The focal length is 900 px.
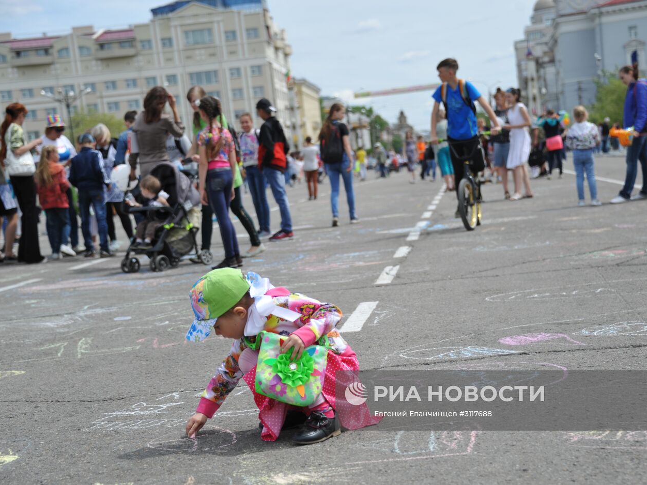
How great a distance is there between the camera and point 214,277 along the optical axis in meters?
3.59

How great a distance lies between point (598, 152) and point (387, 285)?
55.5m

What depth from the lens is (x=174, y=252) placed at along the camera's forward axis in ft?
34.7

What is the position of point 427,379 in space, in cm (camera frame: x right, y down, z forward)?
(50, 66, 432)

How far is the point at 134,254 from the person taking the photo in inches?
496

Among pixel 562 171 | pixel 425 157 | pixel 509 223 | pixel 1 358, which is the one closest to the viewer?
pixel 1 358

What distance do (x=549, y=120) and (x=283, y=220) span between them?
13.0 meters

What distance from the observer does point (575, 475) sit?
294 cm

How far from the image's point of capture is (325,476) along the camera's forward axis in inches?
125

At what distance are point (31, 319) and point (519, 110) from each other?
34.8ft

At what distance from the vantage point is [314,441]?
3.58 m

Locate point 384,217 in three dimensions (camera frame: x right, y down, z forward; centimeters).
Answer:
(106, -43, 1553)

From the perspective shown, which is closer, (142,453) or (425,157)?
(142,453)

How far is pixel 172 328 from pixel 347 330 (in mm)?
1454

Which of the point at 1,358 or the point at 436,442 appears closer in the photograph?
the point at 436,442

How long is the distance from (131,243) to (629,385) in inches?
303

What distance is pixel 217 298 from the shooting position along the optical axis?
3566mm

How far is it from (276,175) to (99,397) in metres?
8.87

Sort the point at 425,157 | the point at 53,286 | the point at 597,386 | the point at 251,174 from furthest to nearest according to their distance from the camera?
the point at 425,157
the point at 251,174
the point at 53,286
the point at 597,386

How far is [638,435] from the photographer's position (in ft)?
10.7

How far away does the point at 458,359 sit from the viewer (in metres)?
4.68

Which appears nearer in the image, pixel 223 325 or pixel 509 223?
pixel 223 325

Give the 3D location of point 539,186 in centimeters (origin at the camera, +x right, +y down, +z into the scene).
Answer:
(492, -127, 2047)
